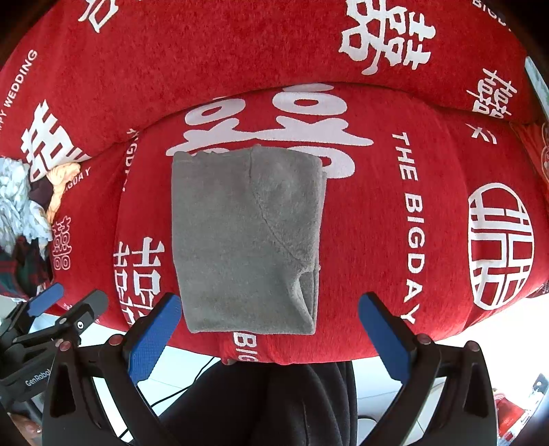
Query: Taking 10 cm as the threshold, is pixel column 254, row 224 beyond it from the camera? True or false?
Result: True.
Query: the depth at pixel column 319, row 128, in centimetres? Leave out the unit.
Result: 32.6
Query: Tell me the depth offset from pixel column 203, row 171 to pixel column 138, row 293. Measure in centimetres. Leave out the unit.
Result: 5.5
